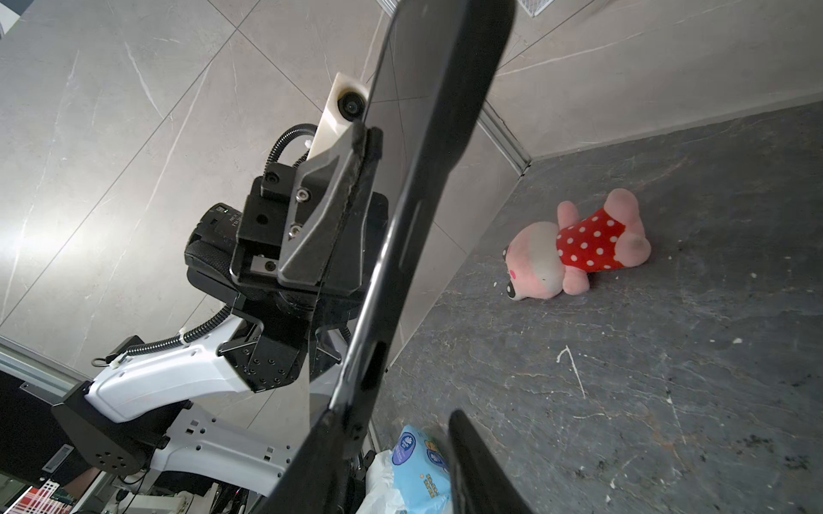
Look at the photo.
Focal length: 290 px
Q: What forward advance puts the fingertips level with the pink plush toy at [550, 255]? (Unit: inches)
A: 12.3 inches
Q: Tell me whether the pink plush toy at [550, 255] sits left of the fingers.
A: No
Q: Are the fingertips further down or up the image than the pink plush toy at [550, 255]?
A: Down
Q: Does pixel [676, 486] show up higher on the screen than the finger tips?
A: No
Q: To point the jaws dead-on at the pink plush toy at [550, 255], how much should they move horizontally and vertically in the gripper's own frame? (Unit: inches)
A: Right: 8.6 inches; down: 3.8 inches
